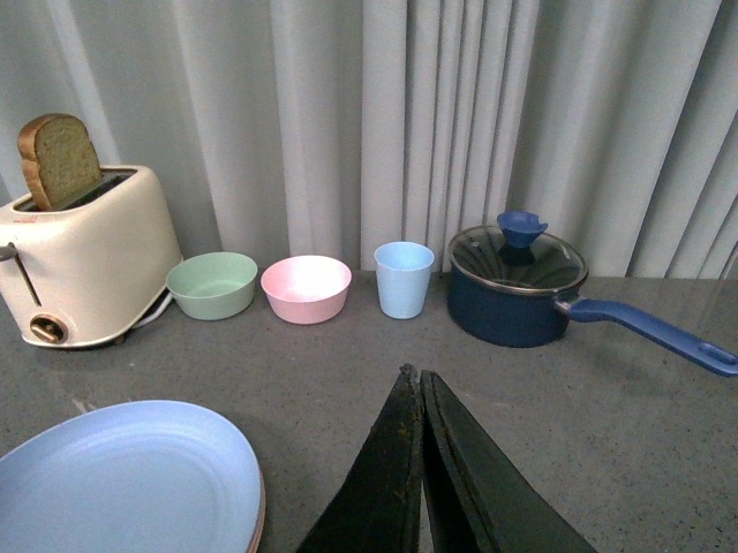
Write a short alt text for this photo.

Kitchen items on a dark grey tabletop, seen from behind a robot gripper.

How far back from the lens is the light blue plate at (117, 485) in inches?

about 14.8 in

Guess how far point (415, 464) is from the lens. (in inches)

about 2.8 in

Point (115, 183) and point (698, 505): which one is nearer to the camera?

point (698, 505)

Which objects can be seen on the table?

Toaster with bread, two bowls, cup, lidded pot, plates

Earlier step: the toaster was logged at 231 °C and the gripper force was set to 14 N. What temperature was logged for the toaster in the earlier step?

The toaster was logged at 231 °C.

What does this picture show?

A cream toaster holding a slice of bread, small pastel bowls and a cup, a dark blue lidded pot and a pale blue plate sit on a dark grey surface in front of light grey curtains, with a dark gripper in the foreground.

